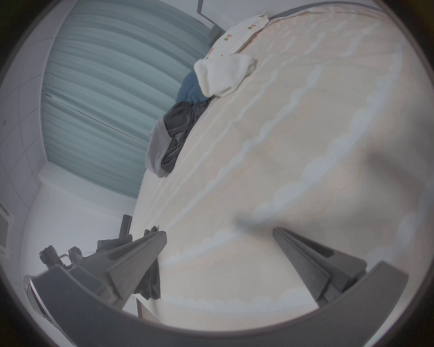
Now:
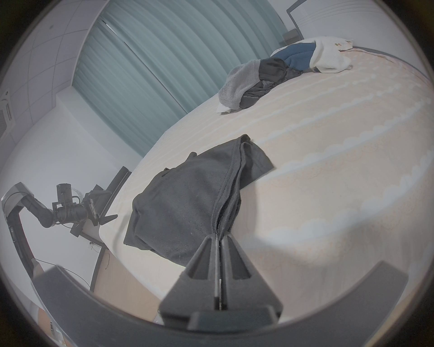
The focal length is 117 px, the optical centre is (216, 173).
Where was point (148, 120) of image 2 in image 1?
[126, 167]
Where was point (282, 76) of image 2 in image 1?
[190, 118]
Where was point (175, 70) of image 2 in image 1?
[128, 115]
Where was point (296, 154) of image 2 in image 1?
[174, 250]
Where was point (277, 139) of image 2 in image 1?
[171, 231]
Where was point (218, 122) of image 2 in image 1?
[159, 187]
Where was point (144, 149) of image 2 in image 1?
[133, 191]
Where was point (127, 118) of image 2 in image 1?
[108, 171]
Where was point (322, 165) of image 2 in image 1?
[180, 265]
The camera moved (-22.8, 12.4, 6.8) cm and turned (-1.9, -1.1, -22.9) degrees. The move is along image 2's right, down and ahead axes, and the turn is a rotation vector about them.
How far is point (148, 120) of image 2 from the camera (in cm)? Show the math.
Same point in image 1: (126, 167)
Lens distortion: too large to triangulate
Depth ≈ 174.5 cm
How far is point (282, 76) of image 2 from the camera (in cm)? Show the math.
Same point in image 1: (190, 118)
Lens distortion: too large to triangulate
Depth ≈ 29.9 cm
